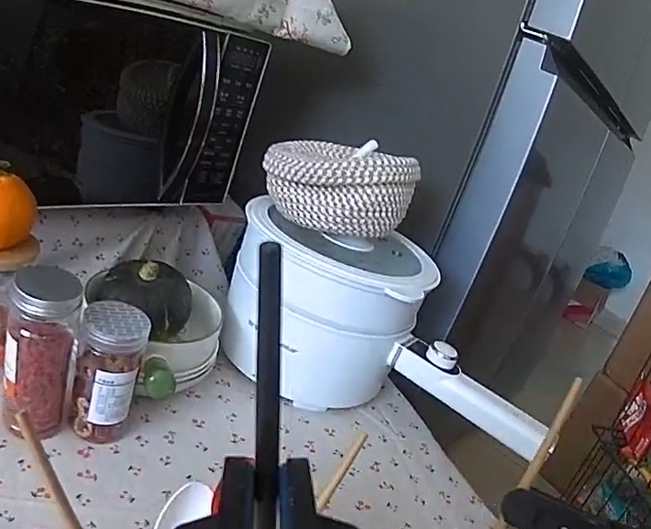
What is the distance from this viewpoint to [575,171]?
919 mm

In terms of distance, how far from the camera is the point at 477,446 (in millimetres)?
1253

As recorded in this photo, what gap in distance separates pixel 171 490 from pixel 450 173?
0.550 meters

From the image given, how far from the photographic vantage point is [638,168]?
8.608 feet

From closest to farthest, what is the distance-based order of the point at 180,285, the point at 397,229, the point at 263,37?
the point at 180,285, the point at 263,37, the point at 397,229

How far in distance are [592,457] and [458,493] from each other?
198 millimetres

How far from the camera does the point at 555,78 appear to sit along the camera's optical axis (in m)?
0.667

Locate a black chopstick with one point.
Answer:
(267, 345)

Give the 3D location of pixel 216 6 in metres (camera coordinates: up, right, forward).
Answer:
(0.304, -0.118, 0.604)

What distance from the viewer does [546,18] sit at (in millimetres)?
661

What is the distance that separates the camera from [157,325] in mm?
532

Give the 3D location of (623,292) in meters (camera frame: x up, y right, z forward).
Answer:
(-0.100, 1.558, 2.657)

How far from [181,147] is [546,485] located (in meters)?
1.123

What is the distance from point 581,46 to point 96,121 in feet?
2.068

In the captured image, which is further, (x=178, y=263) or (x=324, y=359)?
(x=178, y=263)

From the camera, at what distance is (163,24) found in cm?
58.4

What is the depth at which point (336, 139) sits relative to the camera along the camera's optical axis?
88.4 cm
